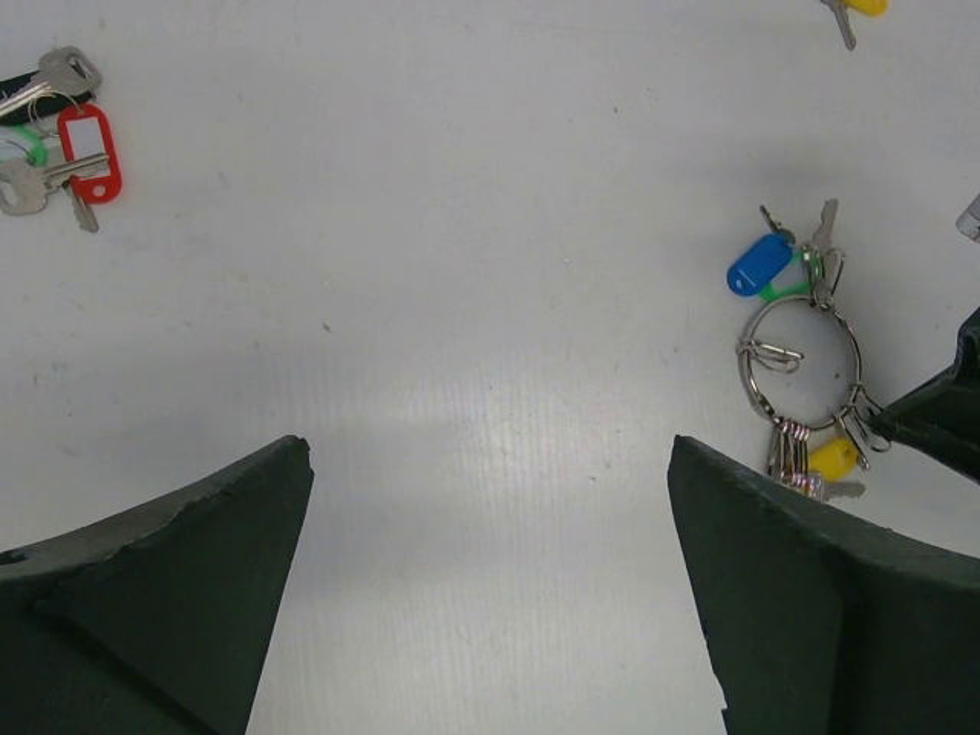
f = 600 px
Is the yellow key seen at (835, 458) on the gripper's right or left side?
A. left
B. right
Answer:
B.
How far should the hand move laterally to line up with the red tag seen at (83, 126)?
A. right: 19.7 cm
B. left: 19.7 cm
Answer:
B.
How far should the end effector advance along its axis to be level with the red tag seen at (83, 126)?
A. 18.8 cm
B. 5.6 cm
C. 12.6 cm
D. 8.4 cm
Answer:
A.
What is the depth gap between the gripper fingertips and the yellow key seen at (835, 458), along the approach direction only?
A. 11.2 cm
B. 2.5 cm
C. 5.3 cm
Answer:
A.
